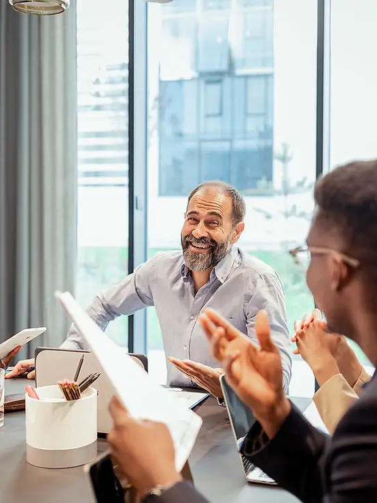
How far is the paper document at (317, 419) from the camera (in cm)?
181.2
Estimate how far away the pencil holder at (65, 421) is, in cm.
148.3
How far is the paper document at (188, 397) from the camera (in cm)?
204.9
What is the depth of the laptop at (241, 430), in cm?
142.9
